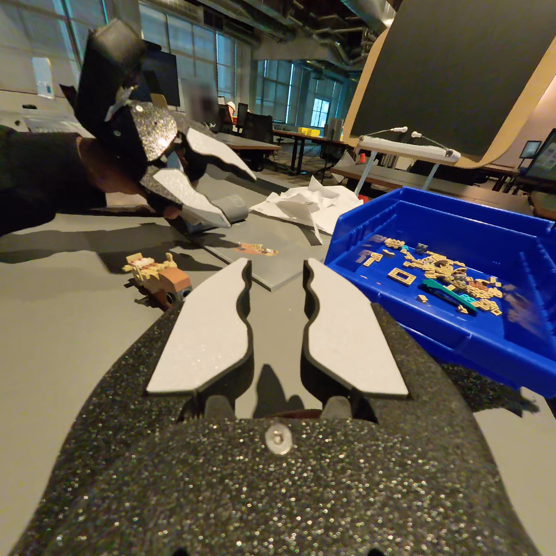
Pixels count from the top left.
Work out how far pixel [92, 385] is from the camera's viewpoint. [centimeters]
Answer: 17.3
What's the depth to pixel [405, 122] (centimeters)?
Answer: 49.6
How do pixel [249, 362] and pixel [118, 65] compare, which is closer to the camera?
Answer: pixel [249, 362]
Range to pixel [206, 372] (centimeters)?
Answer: 6.7
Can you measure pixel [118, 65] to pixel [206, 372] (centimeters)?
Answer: 23.0
